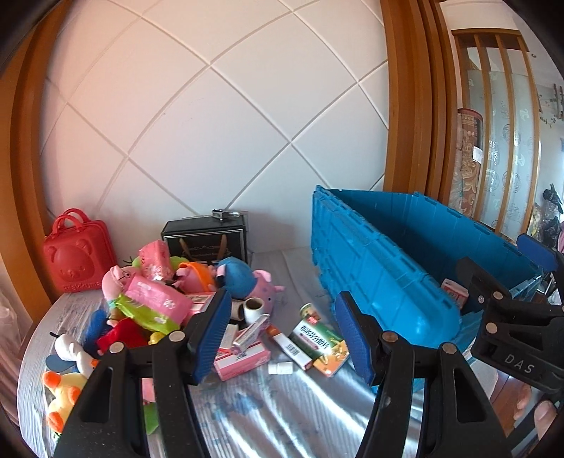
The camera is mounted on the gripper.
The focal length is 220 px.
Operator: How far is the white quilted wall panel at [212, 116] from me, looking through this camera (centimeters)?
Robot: about 59.8 cm
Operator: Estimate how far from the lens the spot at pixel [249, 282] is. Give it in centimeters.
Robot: about 52.0 cm
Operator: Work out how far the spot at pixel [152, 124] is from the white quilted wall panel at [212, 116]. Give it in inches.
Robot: about 8.0 in
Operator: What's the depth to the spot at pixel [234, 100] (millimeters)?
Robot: about 597 mm
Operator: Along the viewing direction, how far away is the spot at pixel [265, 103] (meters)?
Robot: about 0.630 m
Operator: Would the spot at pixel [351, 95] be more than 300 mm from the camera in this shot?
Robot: yes
